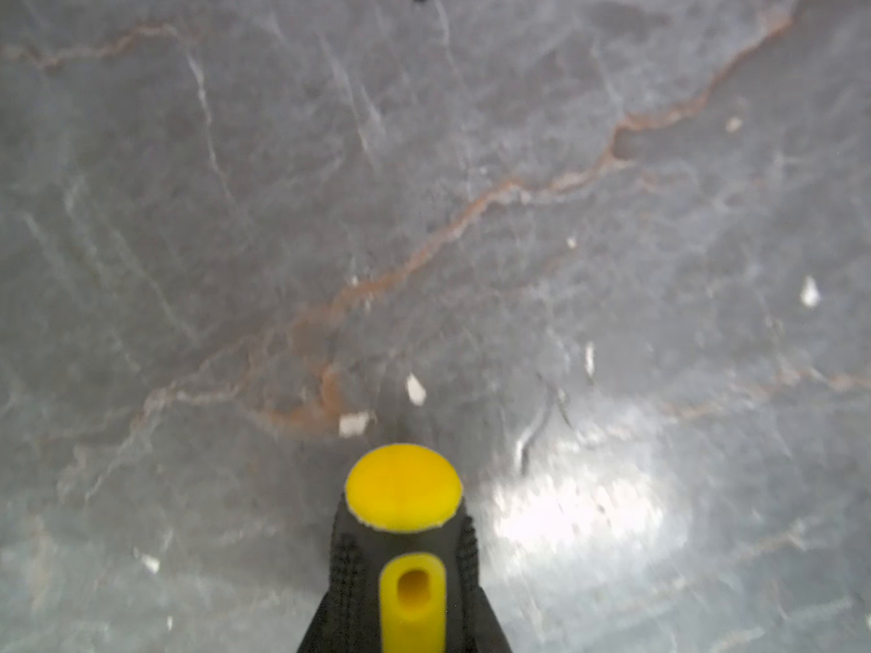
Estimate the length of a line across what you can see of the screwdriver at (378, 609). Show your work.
Physical size: about 2.0 cm
Endpoints: (332, 608), (463, 613)
Apparent size = sqrt((463 - 332)^2 + (613 - 608)^2) = 131 px
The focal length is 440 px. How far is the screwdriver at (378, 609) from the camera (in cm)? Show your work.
Depth = focal length * physical size / apparent size = 440 * 2.0 / 131 = 6.7 cm
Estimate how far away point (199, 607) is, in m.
0.101
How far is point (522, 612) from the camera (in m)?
0.099
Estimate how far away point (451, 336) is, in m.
0.080
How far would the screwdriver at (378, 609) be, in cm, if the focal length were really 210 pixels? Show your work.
Depth = focal length * physical size / apparent size = 210 * 2.0 / 131 = 3.2 cm
